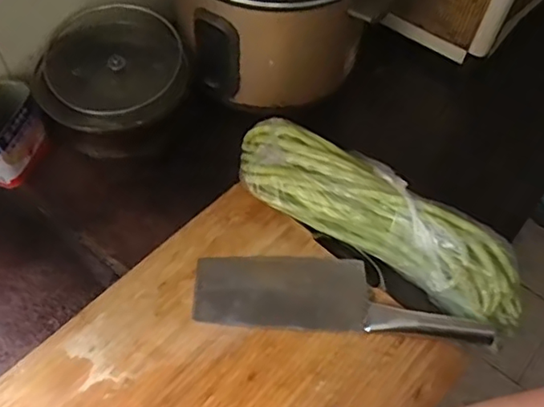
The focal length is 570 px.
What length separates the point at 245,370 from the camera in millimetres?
571

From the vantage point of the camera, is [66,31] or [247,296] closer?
[247,296]

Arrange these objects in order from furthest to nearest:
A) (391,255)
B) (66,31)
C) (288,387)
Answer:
(66,31) → (391,255) → (288,387)

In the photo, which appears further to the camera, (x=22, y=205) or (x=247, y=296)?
(x=22, y=205)

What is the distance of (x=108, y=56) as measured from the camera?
2.313 feet

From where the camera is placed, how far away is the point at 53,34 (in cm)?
69.8

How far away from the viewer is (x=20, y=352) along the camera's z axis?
0.596 metres

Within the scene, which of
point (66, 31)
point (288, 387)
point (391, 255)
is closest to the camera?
point (288, 387)

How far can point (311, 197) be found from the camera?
2.070ft

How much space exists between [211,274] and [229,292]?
0.095 feet

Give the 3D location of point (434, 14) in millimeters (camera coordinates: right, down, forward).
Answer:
(226, -264, 787)

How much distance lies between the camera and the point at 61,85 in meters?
0.677

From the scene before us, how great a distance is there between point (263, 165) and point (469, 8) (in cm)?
36.0

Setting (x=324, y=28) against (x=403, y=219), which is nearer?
(x=403, y=219)

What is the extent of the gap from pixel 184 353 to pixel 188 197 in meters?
0.246

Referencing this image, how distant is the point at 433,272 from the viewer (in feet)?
2.014

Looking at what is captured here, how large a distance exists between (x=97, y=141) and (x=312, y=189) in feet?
0.835

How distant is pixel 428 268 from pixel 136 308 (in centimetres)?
31.5

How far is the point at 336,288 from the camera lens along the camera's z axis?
61.8cm

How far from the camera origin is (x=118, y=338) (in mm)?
584

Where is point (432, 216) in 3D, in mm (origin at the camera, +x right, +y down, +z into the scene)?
(171, 14, 606)

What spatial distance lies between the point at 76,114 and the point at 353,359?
16.14 inches

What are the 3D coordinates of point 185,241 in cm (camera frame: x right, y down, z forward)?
(-9.9, 4.4, 64.9)
